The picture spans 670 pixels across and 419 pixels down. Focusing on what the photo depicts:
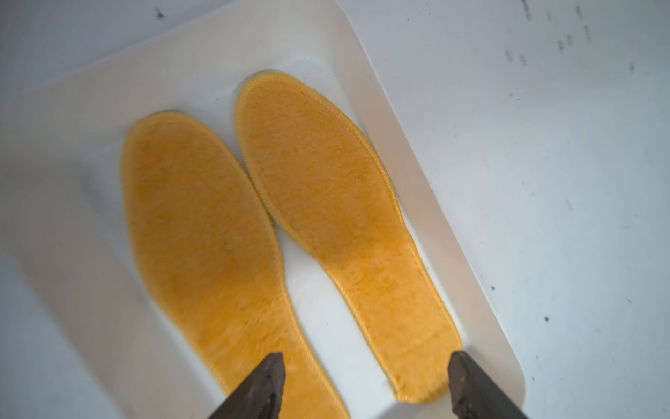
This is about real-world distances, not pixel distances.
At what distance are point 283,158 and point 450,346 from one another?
174mm

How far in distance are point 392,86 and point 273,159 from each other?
0.103 metres

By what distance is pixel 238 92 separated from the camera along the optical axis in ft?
0.507

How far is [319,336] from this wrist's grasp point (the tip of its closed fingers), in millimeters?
79

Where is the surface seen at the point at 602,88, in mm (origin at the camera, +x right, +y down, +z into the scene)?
(224, -112, 209)

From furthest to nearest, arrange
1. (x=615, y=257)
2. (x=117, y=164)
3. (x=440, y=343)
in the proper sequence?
(x=615, y=257), (x=440, y=343), (x=117, y=164)

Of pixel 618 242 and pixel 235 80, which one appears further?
pixel 618 242

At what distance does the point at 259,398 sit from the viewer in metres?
0.069

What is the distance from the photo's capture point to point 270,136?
15.4 cm

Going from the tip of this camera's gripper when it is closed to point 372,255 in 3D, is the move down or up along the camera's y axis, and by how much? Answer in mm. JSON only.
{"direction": "up", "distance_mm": 27}

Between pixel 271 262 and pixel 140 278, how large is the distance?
0.251ft

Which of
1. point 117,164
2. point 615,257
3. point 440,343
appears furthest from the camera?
point 615,257

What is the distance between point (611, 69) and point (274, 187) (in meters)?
0.309

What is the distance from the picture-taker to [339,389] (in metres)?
0.167

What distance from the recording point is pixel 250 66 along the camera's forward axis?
149 millimetres

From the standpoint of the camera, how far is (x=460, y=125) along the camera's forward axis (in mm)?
187

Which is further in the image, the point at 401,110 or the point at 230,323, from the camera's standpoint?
the point at 401,110

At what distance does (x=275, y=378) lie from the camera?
80 mm

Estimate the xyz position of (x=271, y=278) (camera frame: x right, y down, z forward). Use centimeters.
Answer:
(-5.2, 3.6, 15.4)

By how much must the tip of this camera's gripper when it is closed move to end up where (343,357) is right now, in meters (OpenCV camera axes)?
(-0.006, 0.042, 0.073)

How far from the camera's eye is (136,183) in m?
0.140

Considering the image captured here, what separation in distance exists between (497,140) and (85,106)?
10.46 inches

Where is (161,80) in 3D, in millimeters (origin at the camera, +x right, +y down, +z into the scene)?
(-106, -73, 130)

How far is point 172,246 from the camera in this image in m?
0.143

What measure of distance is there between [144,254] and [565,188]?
1.046ft

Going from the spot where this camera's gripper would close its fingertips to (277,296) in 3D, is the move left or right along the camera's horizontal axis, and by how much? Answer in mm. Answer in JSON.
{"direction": "left", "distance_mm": 49}

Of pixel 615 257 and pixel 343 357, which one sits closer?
pixel 343 357
